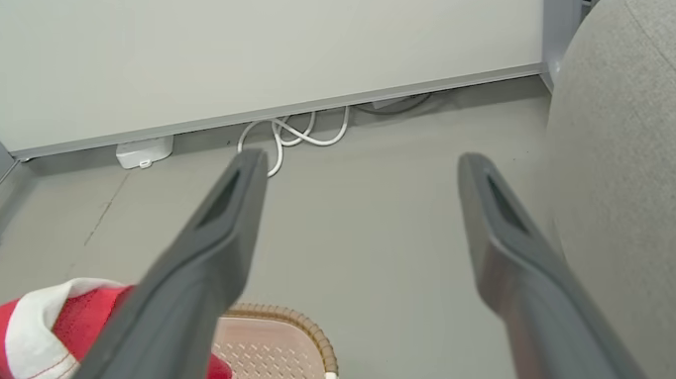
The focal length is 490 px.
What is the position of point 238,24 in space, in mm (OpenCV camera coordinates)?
(-142, -234, 676)

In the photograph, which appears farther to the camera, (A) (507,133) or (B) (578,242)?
(A) (507,133)

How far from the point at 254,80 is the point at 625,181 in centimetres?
58.0

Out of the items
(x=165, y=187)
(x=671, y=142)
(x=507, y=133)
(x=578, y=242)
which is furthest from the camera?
(x=165, y=187)

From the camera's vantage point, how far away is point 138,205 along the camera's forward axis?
2.663ft

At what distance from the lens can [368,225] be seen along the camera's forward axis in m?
0.672

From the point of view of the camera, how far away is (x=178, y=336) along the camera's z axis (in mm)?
71

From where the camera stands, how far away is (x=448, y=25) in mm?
666

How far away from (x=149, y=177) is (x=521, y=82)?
66.2 centimetres

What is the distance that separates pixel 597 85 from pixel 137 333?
33.8 centimetres

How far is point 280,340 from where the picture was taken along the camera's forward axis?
0.441m

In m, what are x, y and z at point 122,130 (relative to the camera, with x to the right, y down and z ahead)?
(-0.363, -0.101, 0.828)

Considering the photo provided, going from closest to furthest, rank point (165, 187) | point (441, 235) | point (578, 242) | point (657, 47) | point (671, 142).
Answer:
1. point (671, 142)
2. point (657, 47)
3. point (578, 242)
4. point (441, 235)
5. point (165, 187)

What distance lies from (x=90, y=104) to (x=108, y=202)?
0.165 metres

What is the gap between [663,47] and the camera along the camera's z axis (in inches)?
10.76

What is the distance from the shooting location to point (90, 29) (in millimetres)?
690

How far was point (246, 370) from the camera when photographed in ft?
1.601

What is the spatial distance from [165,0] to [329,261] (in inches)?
16.49

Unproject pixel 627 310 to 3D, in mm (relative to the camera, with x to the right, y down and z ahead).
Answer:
(172, 72, 284)

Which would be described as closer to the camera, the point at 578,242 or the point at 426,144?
the point at 578,242

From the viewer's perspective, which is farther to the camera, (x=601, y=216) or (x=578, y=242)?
(x=578, y=242)

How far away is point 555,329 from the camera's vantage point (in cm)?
6.7

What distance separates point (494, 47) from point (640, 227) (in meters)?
0.488
